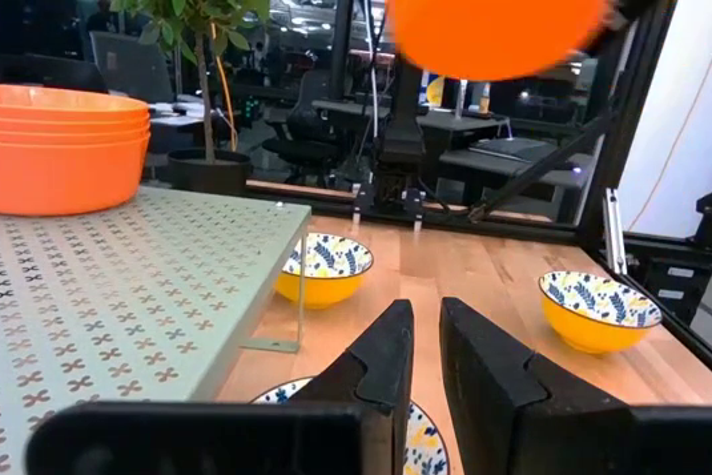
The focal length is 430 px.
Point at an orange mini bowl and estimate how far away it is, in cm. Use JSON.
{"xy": [25, 180], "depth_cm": 25.3}
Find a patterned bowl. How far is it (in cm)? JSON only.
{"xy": [427, 459], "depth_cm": 23.4}
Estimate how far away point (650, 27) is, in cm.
62.2
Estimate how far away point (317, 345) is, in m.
0.406
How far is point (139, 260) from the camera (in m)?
0.225
